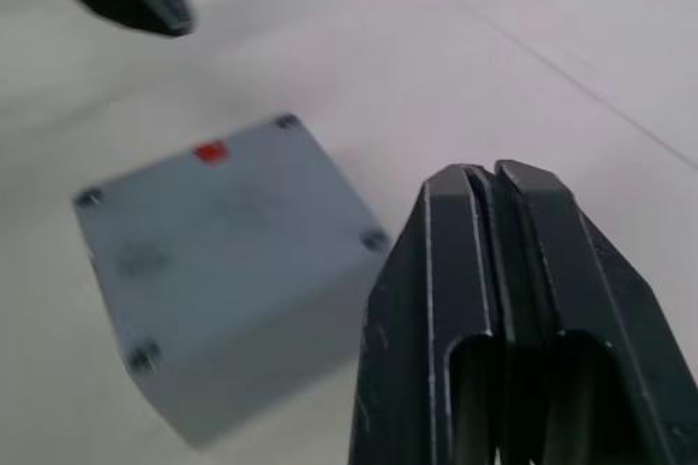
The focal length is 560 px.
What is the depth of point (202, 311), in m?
0.14
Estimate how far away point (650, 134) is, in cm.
28.2
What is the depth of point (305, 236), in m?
0.16
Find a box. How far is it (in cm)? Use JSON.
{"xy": [239, 253], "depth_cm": 15.6}
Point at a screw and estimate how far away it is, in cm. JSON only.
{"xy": [287, 120], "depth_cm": 19.2}
